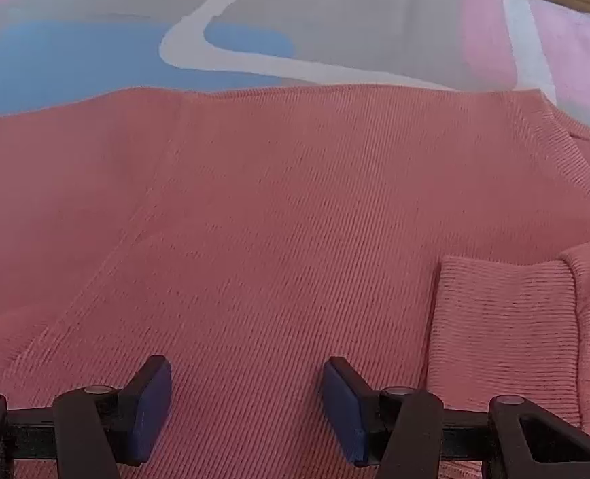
Input: Find the distance between the surface at x=408, y=202 and the surface at x=286, y=325.
Output: 75 mm
Input: Tell me if the surface at x=247, y=302 is nearer to the camera than 330 mm. Answer yes or no.
Output: yes
Input: What depth does the camera see the surface at x=538, y=7 at?
Output: 363 mm
Input: What depth does the camera see the surface at x=286, y=325 at?
Output: 164 mm
Input: Which one's further back, the surface at x=386, y=89 or the surface at x=409, y=327?
Output: the surface at x=386, y=89
Input: camera to the surface at x=408, y=202 distance pls
Output: 202 mm
Input: Taking depth into account, what's the distance between the surface at x=247, y=302 and the surface at x=538, y=7?
Output: 367 mm
Input: Depth to the surface at x=442, y=84, please.
Output: 275 mm
